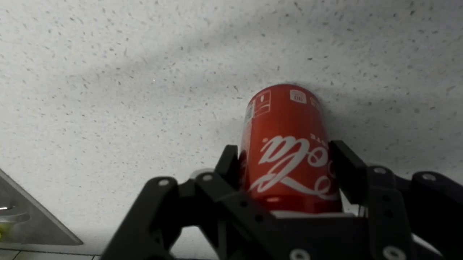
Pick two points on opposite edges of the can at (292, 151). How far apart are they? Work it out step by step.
Real span ≈ 5.1 cm
Edges: (241, 162), (328, 144)
Span in the image = sqrt((328 - 241)^2 + (162 - 144)^2) = 89 px
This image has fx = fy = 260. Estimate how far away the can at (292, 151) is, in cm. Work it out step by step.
Depth = focal length * real span / span in the image = 260 * 5.1 / 89 = 14.9 cm
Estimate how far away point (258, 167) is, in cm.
13.8
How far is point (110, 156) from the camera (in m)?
0.28
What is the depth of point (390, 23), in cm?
15.2
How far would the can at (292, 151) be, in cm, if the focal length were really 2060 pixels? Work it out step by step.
Depth = focal length * real span / span in the image = 2060 * 5.1 / 89 = 118.0 cm
